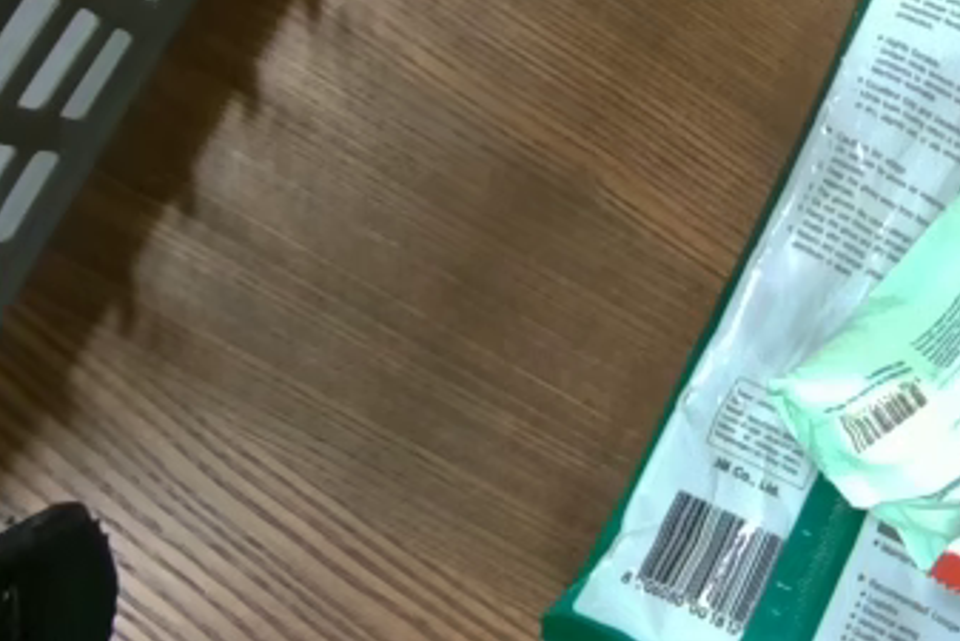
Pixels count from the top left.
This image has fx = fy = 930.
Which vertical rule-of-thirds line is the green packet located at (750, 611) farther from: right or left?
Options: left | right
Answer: left
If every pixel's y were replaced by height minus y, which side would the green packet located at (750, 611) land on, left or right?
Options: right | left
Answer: right
